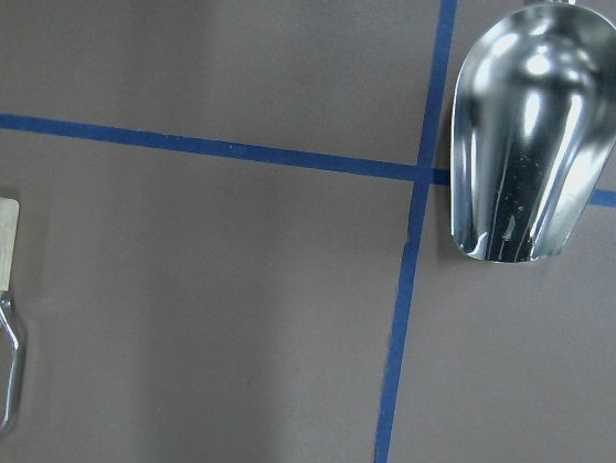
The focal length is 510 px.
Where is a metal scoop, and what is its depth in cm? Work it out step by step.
Location: (535, 133)
Edges: (452, 105), (607, 160)
Size in pixels = √((607 − 452)² + (160 − 105)²) = 164 px
Real size ≈ 9.4 cm
Distance = focal length × real size / size in pixels = 510 × 9.4 / 164 = 29.2 cm
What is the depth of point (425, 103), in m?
0.326
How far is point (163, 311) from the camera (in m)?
0.341
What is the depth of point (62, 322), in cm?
34.5
